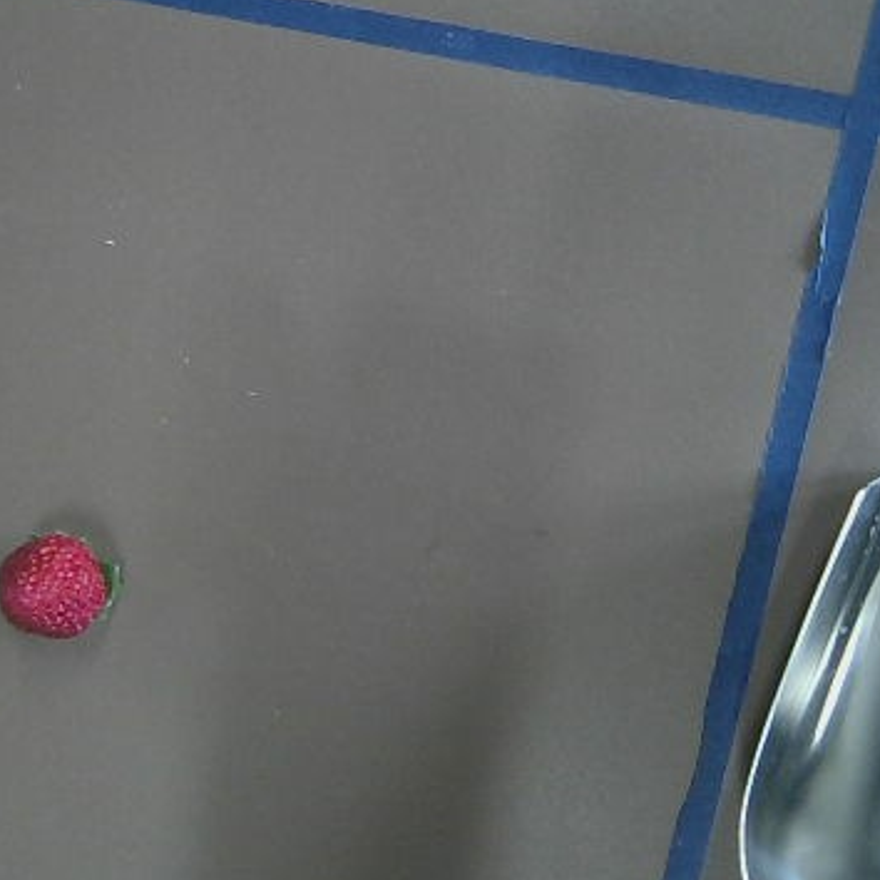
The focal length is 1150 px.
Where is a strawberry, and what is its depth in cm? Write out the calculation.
Pixel: (55, 585)
Opposite edges: (22, 630), (84, 543)
Span in pixels = sqrt((84 - 22)^2 + (630 - 543)^2) = 107 px
True span ≈ 3.1 cm
Depth = focal length * true span / span in pixels = 1150 * 3.1 / 107 = 33.3 cm
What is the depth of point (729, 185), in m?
0.34
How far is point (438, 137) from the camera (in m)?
0.35
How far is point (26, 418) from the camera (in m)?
0.37
